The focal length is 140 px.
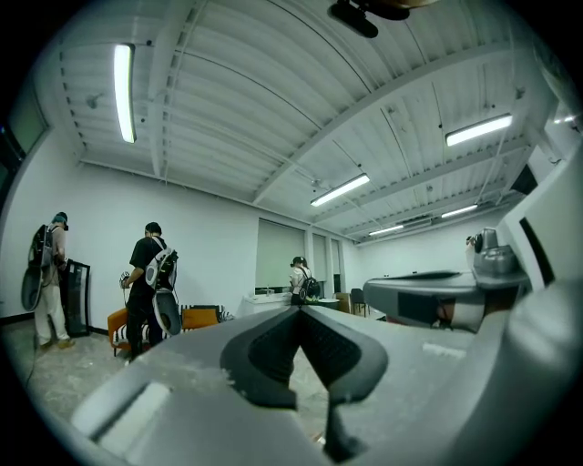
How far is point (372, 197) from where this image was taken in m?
2.604

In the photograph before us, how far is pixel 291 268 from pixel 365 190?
2.425 metres

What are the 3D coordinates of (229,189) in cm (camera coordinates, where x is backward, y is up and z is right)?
(-236.1, 87.9, -125.7)

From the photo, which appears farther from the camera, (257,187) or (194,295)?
(257,187)

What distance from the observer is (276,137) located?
148.4 cm

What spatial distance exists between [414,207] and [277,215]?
367.5 cm

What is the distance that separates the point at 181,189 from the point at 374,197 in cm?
369.2

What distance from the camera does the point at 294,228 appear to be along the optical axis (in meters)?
3.616

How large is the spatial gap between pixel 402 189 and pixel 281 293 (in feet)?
10.478

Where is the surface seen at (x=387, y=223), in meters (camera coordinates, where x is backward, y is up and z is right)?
(-3.608, 0.381, 2.713)

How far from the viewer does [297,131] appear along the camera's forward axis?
1405mm

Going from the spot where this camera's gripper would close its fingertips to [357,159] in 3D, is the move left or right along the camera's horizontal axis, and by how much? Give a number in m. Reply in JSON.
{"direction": "right", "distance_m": 0.913}

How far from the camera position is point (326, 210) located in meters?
3.370

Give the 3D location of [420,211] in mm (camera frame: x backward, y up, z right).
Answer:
(-2926, 671, 3370)

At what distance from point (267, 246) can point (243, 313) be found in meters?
1.441

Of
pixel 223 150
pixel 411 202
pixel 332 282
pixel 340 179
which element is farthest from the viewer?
pixel 332 282

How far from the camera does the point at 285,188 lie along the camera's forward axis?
8.202ft

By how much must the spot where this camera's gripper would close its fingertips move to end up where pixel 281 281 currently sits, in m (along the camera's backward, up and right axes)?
(-2.925, -0.989, -0.325)

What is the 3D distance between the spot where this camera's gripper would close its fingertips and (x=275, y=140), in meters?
1.920

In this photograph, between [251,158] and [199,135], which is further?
[251,158]

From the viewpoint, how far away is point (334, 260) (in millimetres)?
4372

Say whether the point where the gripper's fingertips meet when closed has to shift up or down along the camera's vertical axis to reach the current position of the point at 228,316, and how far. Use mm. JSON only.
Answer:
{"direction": "down", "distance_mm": 1142}

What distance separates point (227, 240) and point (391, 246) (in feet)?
16.498

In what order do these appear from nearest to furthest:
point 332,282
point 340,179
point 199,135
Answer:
point 199,135 → point 340,179 → point 332,282

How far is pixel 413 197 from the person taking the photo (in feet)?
8.360

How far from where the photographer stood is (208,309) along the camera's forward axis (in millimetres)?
1786

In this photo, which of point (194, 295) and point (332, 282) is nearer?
point (194, 295)
